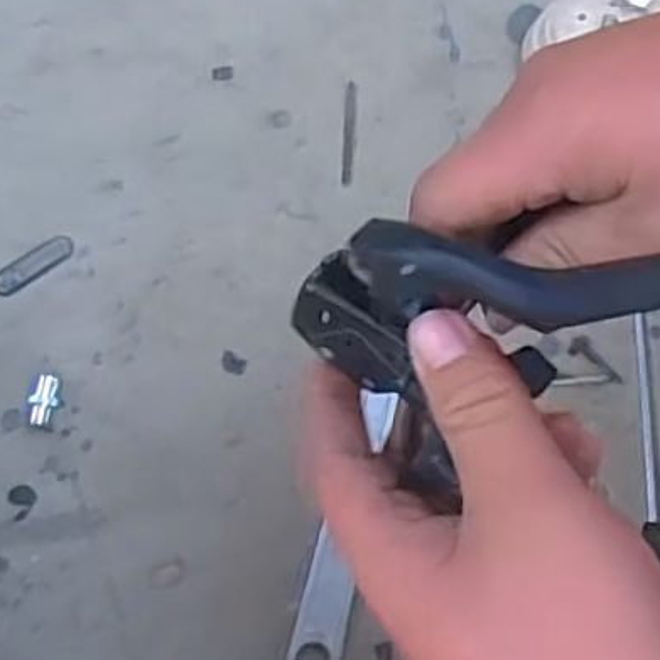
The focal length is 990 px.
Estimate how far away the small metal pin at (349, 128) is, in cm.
83.7
